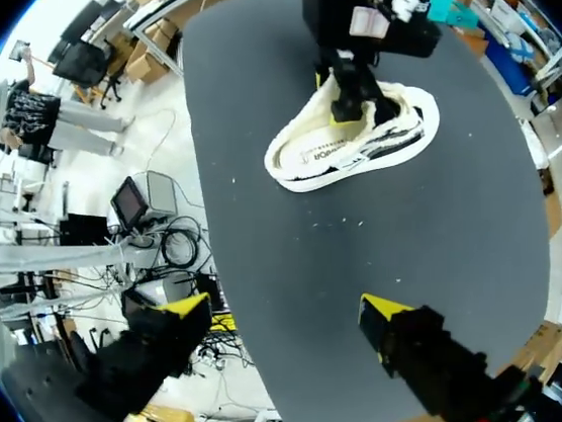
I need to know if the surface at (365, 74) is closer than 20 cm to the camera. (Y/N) Y
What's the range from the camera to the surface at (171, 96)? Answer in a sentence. The surface at (171, 96) sits about 130.5 cm away.
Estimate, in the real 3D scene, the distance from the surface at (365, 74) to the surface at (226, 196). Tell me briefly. Around 24.8 cm, point to point.
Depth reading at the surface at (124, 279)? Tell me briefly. 86.9 cm or so.
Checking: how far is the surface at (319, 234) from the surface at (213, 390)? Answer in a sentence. They're about 155.5 cm apart.
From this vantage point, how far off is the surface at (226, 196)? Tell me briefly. 31.3 cm or so.
